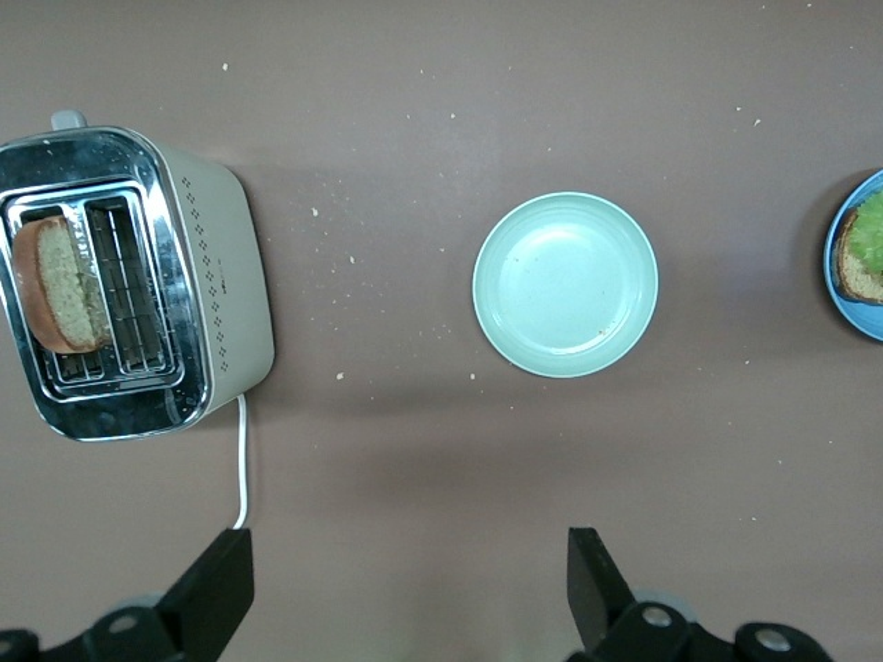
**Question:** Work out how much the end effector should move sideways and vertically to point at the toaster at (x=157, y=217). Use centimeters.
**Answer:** Left by 21.3 centimeters; up by 13.3 centimeters.

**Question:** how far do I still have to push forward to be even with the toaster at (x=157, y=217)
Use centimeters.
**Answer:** 25.8 centimeters.

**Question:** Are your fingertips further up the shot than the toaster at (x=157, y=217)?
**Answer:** No.

